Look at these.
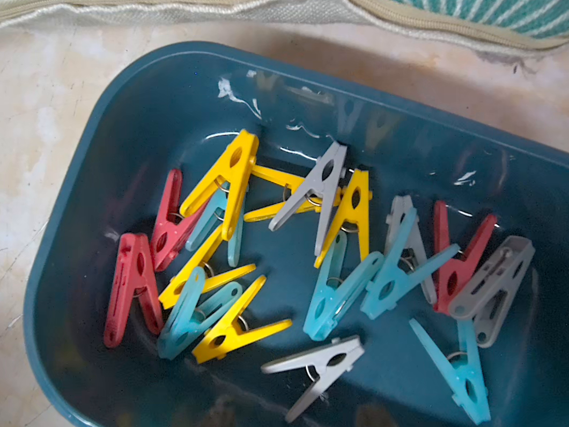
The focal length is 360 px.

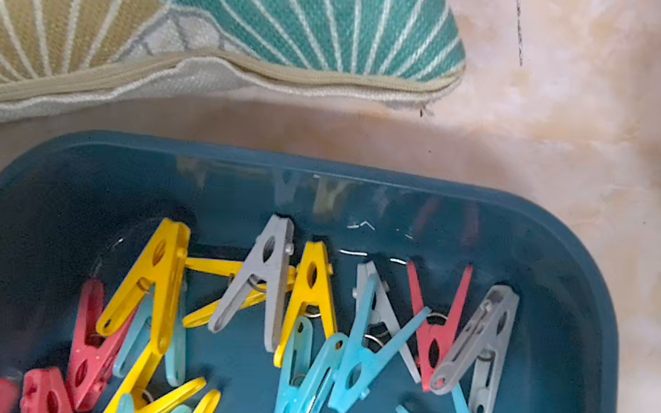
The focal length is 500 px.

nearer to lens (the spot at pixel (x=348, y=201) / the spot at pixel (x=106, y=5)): The spot at pixel (x=106, y=5).
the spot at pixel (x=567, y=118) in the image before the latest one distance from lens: 20.8 centimeters.
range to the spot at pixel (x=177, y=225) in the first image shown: 21.2 centimeters.
